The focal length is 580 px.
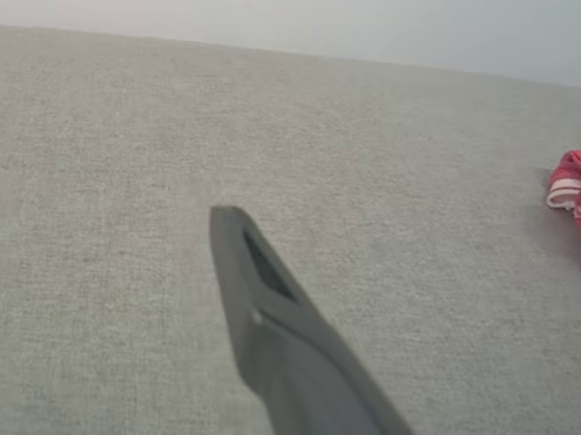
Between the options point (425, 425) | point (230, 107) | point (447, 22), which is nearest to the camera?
point (425, 425)

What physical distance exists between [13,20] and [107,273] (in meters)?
0.524

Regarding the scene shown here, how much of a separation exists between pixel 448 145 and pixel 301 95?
0.100 metres

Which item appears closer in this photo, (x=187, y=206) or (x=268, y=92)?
(x=187, y=206)

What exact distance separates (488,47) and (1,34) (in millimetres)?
605

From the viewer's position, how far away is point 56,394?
0.202 meters

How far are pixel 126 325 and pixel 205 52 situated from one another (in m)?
0.304

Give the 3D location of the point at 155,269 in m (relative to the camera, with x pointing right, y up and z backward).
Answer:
(-0.060, -0.024, -0.258)

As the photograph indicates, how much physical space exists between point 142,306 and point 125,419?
1.97 inches

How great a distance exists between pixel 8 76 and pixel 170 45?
0.512 ft

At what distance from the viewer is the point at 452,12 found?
757 mm

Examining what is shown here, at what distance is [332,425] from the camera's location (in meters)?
0.072

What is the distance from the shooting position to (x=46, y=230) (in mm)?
256

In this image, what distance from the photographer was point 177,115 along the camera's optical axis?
36.2 cm

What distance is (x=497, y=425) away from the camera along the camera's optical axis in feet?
0.844

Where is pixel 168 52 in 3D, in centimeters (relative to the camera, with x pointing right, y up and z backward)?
(-9.6, 13.6, -45.8)

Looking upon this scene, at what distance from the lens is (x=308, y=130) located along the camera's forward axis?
384 mm

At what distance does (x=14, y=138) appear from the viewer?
301 mm

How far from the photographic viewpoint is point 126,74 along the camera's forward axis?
400mm

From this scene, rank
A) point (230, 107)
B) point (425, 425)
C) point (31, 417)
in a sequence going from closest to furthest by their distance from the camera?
point (31, 417), point (425, 425), point (230, 107)

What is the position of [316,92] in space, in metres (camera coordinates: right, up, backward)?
(0.019, 0.093, -0.440)

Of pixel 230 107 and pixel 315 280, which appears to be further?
pixel 230 107
